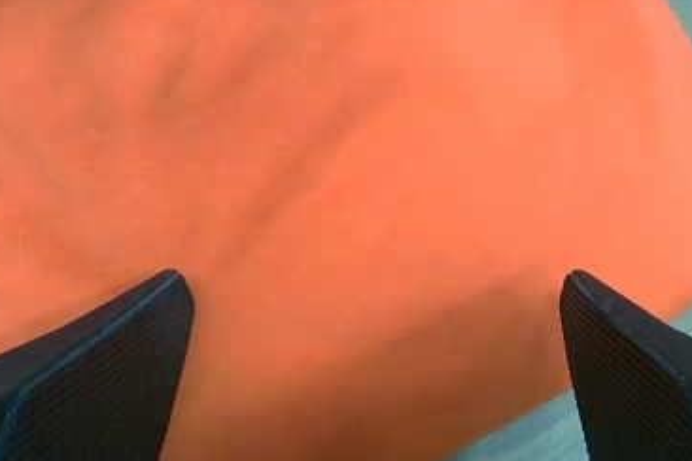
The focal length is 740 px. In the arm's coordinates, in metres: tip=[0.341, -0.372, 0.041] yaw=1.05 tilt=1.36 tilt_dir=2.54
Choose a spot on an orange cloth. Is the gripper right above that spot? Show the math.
Orange cloth: pixel (331, 48)
Spot straight below the gripper: (354, 307)
Gap right in the picture ≈ -0.010 m
Gap up in the picture ≈ 0.061 m
Picture right, in the arm's axes = (cos(yaw), sin(yaw)) = (cos(1.05), sin(1.05)) = (0.498, 0.867)
Picture up, in the arm's axes = (-sin(yaw), cos(yaw)) = (-0.867, 0.498)
Move = gap right × picture right + gap up × picture up = -0.010 × (0.498, 0.867) + 0.061 × (-0.867, 0.498) = (-0.058, 0.022) m
Goal = tip + move = (0.341, -0.372) + (-0.058, 0.022) = (0.283, -0.350) m
Length of the move = √((-0.058)² + 0.022²) = 0.062 m
Lined up (within 0.02 m)? 0.062 ≥ 0.02, so no
